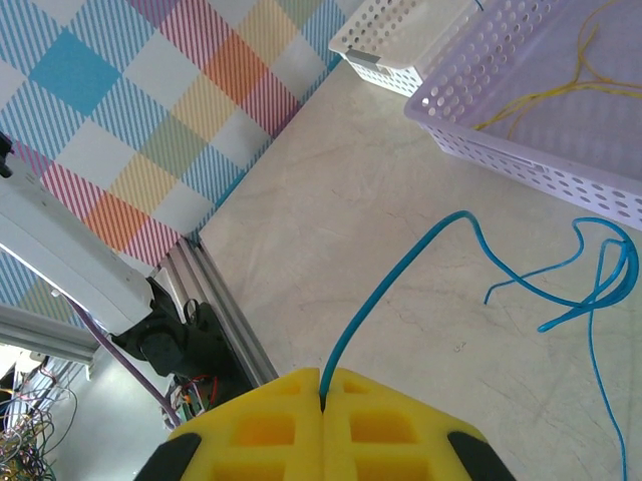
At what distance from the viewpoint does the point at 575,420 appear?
274mm

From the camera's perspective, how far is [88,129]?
61.8 centimetres

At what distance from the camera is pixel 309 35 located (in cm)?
72.5

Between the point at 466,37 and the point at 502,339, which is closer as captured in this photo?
the point at 502,339

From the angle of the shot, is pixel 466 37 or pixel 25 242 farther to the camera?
pixel 466 37

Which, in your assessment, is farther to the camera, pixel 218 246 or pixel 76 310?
pixel 218 246

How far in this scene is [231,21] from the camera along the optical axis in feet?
2.129

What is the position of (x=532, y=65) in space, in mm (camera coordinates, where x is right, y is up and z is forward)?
(242, 198, 437)

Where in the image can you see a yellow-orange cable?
(555, 94)

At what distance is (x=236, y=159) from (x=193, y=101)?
133 millimetres

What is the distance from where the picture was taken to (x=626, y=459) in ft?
0.819

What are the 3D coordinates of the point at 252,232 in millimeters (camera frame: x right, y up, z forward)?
(-102, 14, 631)

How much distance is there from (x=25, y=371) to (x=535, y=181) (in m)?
1.145

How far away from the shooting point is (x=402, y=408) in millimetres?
71

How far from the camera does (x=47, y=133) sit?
23.38 inches

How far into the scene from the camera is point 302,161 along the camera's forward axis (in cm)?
63.8

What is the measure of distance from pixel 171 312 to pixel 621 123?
49.0 centimetres

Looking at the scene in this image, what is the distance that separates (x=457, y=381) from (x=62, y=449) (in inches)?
27.68
